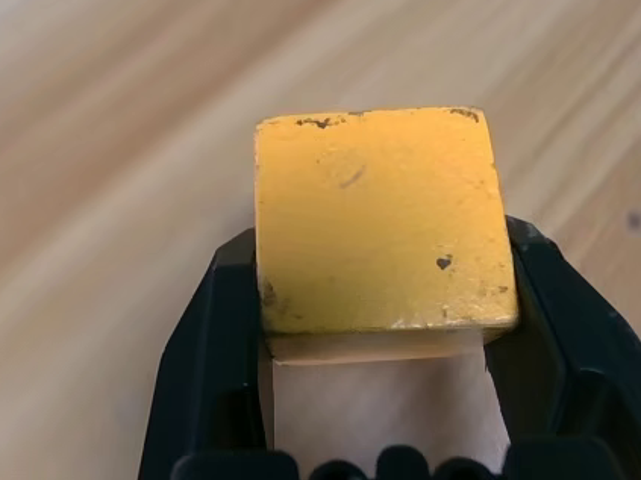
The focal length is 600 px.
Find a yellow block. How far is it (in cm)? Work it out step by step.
Pixel: (385, 255)
Edges: (257, 242), (505, 227)
Span in the image = sqrt((505 - 257)**2 + (242 - 227)**2) = 248 px
True span ~ 4.2 cm
Distance from the camera = focal length * true span / span in the image = 600 * 4.2 / 248 = 10.2 cm
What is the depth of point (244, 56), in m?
0.188
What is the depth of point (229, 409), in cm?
8.2
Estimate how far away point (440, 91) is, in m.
0.181
